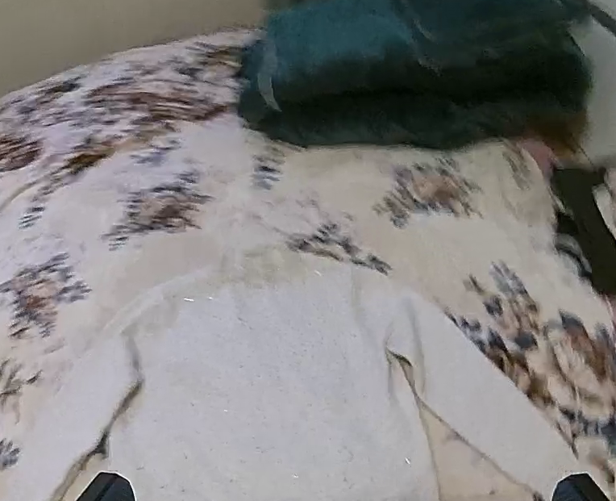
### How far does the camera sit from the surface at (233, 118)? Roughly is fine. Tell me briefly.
About 124 centimeters.

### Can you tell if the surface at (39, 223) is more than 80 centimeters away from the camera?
Yes

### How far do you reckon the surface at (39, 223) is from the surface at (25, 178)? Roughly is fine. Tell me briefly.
22 centimeters

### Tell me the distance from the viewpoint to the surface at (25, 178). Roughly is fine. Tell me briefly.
Approximately 119 centimeters.

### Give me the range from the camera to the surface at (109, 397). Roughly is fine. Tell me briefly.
Roughly 75 centimeters.

